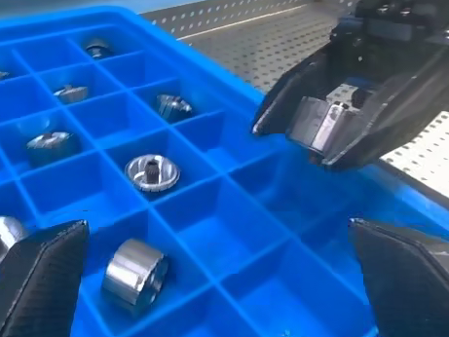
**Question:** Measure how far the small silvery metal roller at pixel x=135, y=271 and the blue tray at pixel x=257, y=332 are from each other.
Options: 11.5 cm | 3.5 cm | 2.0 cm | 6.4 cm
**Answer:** 6.4 cm

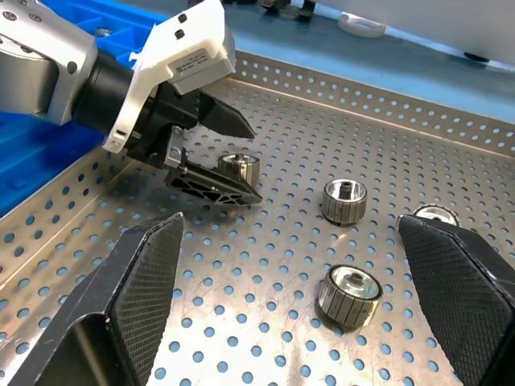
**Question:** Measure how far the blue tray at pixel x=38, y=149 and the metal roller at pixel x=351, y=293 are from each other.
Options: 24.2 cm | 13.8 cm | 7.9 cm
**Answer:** 24.2 cm

